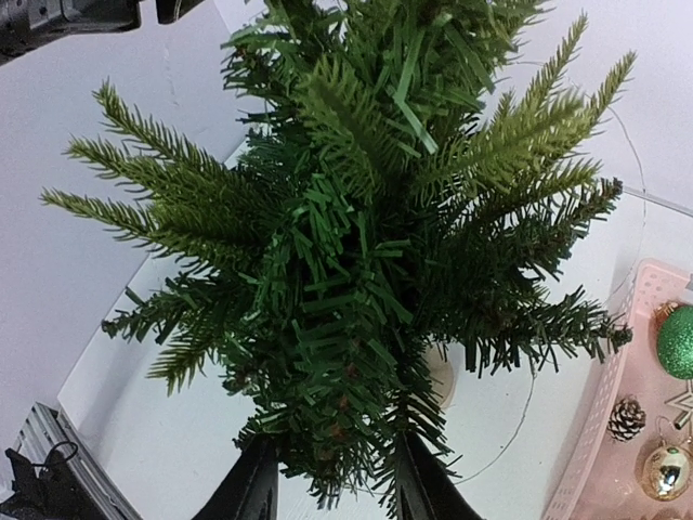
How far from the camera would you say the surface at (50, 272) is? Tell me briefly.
Somewhere near 462 millimetres.
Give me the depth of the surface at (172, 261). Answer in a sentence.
Its depth is about 587 millimetres.
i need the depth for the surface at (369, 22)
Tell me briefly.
Estimated at 80 millimetres.
